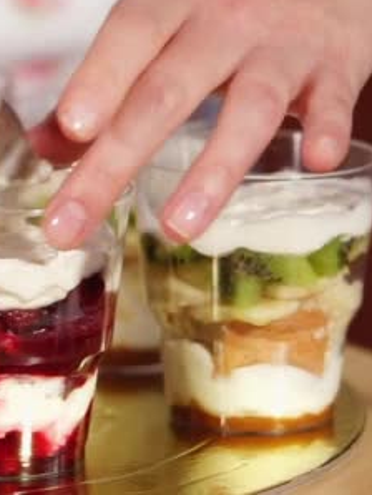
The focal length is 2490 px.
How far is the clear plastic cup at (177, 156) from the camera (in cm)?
83.7
